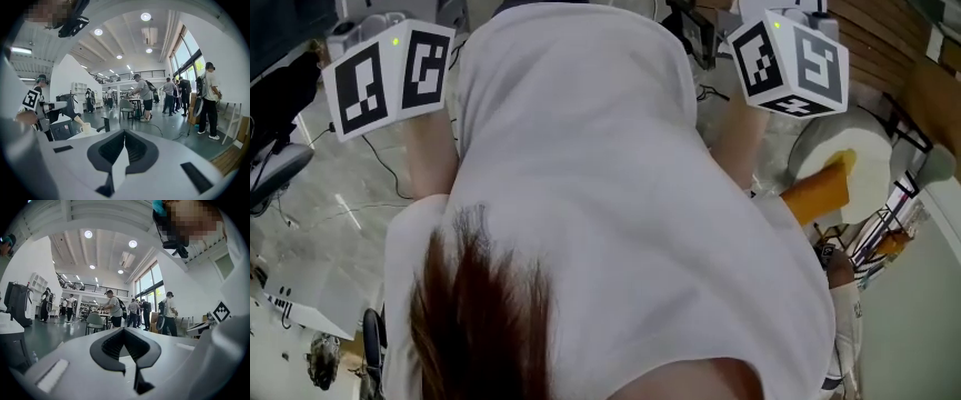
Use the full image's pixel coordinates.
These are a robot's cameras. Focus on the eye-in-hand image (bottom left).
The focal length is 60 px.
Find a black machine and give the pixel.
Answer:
(16,303)

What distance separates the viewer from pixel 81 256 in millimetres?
5001

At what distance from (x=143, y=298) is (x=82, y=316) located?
17.446ft

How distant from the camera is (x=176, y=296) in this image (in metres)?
2.00

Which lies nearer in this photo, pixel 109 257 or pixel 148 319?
pixel 148 319

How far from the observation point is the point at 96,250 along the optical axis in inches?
176.09

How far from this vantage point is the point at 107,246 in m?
4.27

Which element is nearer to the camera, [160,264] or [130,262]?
[160,264]

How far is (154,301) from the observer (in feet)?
12.15

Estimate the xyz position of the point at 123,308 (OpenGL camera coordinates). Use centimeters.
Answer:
(4.2, -36.9, -208.5)

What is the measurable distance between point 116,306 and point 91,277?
6.89 meters

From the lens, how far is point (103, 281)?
277.51 inches

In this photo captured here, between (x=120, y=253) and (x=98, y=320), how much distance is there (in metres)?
5.98

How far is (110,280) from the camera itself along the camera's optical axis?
7.32 m

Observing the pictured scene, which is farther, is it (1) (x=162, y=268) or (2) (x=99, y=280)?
(2) (x=99, y=280)

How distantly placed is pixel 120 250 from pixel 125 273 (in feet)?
10.21

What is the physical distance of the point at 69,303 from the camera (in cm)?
276.1

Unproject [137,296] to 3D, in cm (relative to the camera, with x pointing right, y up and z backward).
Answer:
(149.8, 23.5, -597.0)
